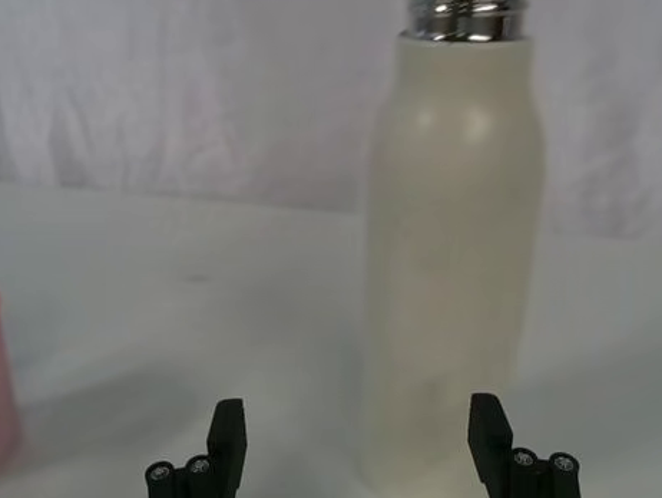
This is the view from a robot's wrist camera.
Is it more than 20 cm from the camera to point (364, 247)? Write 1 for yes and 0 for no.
1

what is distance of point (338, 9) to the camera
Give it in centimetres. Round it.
Approximately 55 cm

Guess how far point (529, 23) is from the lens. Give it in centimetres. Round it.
Approximately 52 cm

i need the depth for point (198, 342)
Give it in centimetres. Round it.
Approximately 38 cm

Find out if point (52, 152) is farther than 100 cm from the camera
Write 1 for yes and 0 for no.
0

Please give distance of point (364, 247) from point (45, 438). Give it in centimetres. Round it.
Approximately 29 cm

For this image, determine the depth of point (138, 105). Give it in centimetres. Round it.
Approximately 67 cm

